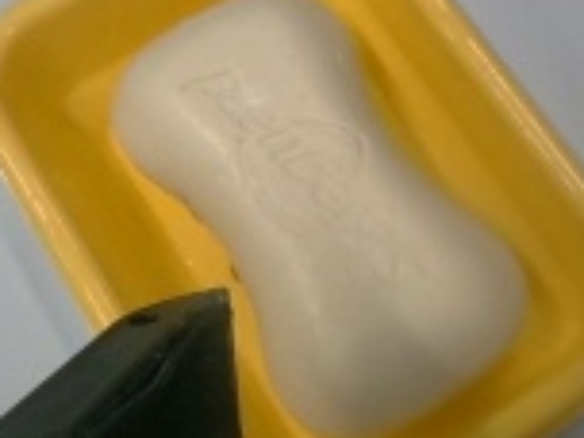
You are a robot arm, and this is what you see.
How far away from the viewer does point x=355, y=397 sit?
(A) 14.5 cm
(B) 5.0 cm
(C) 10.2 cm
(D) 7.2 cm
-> (A)
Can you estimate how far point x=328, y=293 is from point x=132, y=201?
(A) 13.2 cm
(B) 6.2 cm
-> (B)
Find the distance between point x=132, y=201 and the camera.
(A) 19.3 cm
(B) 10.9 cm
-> (A)
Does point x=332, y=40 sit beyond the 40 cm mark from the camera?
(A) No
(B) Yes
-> (A)
